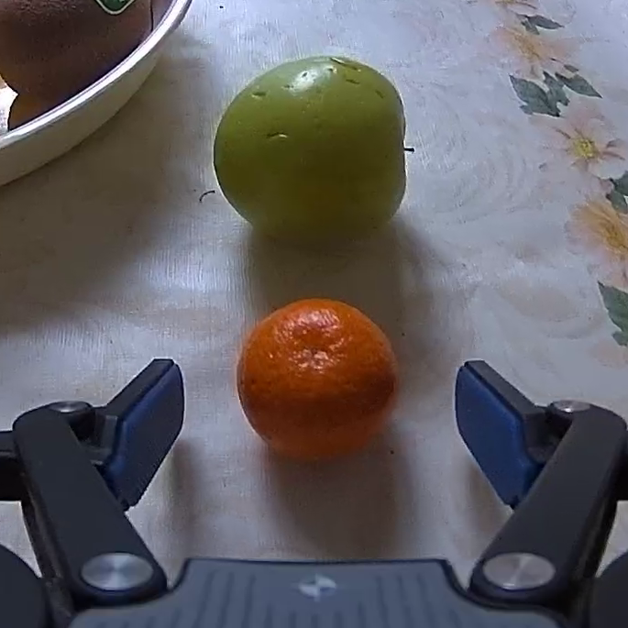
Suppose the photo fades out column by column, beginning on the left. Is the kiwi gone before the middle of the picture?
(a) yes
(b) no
a
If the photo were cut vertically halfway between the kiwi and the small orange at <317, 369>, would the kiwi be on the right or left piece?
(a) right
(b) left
b
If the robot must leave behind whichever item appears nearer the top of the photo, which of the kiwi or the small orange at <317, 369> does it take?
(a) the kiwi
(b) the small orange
b
